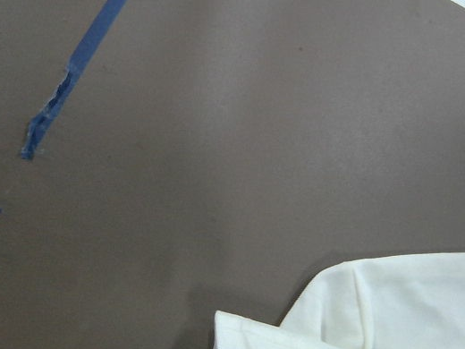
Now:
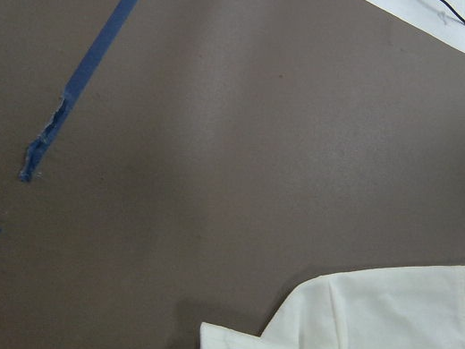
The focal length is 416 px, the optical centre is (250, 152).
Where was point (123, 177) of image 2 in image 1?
[132, 155]
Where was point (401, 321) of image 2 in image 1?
[431, 311]
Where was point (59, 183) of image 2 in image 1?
[63, 160]
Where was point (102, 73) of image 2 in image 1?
[108, 44]
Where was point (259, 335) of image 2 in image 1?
[278, 324]
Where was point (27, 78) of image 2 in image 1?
[28, 49]
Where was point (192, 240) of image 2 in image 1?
[206, 222]
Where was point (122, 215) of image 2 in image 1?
[131, 195]
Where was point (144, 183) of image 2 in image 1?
[154, 161]
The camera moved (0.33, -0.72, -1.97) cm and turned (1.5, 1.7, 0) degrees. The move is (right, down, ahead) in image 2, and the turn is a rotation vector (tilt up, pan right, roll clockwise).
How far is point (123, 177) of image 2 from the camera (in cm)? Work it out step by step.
In image 1: (132, 155)
Lens distortion: small
Corrected for the turn = (132, 155) rotated by (-1.5, -1.7, 0) degrees = (118, 166)
Shift in y = 166 - 177 = -11 px
Pixels from centre = 166 - 152 = 14 px
Depth = (focal length * move down - pixels from centre * move ahead) / shift = (416 * (-0.72) - 14 * (-1.97)) / (-11) = (-299.52 - (-27.58)) / (-11) = -271.94 / (-11) = 24.7 cm
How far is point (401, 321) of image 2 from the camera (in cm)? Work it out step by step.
In image 1: (431, 311)
Lens distortion: small
Corrected for the turn = (431, 311) rotated by (-1.5, -1.7, 0) degrees = (418, 322)
Shift in x = 418 - 401 = 17 px
Pixels from centre = 418 - 250 = 168 px
Depth = (focal length * move right - pixels from centre * move ahead) / shift = (416 * 0.33 - 168 * (-1.97)) / 17 = (137.28 - (-330.96)) / 17 = 468.24 / 17 = 27.5 cm
